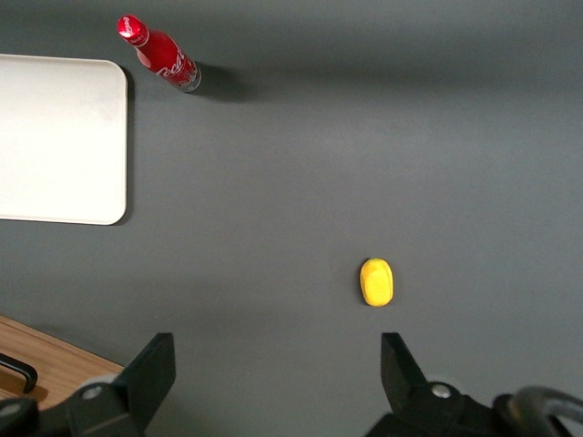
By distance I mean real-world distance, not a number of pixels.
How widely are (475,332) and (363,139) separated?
1.264ft

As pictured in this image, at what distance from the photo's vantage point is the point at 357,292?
0.599 meters

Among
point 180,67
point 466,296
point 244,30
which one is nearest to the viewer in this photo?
point 180,67

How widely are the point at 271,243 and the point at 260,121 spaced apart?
202mm

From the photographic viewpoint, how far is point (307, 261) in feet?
1.950

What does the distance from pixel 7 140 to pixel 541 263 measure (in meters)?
0.922

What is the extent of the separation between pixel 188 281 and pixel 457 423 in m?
0.564

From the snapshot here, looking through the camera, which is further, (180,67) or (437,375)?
(437,375)

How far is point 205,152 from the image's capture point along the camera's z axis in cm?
57.8

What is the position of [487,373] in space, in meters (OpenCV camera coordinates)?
(0.338, 0.273, 0.613)

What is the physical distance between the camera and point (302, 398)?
0.619 metres

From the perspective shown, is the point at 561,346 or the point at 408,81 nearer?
the point at 408,81

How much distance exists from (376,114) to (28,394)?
661 mm

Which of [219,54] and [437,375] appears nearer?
[219,54]

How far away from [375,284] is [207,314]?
0.952ft

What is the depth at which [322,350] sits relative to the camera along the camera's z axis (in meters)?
0.610

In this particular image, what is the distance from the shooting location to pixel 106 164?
1.906 ft

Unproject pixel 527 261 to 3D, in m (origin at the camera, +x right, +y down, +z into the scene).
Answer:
(0.395, 0.073, 0.592)

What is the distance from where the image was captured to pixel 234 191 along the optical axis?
0.583 meters

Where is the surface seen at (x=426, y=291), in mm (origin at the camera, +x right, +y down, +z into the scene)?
(224, 125, 598)

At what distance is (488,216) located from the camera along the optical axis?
0.585 meters

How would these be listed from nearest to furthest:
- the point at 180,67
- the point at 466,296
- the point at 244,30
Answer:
1. the point at 180,67
2. the point at 244,30
3. the point at 466,296

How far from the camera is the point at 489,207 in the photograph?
22.97 inches
